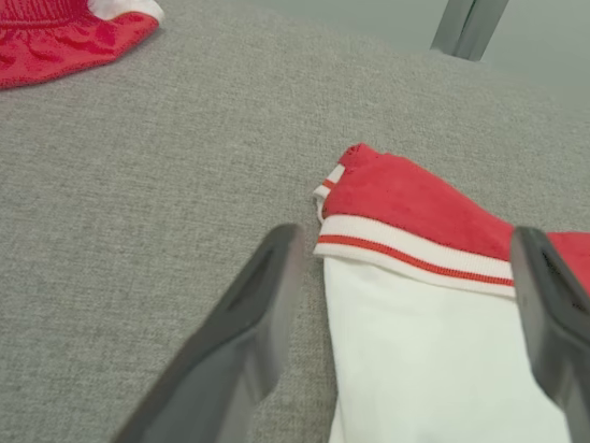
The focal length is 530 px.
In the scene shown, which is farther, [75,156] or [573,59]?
[573,59]

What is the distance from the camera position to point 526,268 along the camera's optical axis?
8.9 cm

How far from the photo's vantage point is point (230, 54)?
309 millimetres

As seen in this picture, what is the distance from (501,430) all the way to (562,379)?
0.293 feet

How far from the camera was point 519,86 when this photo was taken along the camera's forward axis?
0.38 metres

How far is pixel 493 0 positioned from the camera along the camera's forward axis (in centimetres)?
63.5

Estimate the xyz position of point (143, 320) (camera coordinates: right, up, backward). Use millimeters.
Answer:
(-49, -33, -183)

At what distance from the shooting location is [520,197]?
0.866 ft

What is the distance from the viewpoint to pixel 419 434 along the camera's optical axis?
0.487 ft

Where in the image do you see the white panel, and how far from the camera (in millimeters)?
[434,405], 156 millimeters

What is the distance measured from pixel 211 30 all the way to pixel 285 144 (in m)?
0.12

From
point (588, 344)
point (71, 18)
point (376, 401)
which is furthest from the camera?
point (71, 18)

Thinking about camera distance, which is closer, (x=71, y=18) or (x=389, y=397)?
(x=389, y=397)

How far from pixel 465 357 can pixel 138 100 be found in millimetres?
189

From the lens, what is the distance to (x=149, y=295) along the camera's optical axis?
19.0 cm

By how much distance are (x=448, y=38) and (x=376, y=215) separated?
0.57 metres

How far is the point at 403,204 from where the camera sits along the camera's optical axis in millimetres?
202

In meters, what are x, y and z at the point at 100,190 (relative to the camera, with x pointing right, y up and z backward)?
(-0.074, 0.012, -0.218)
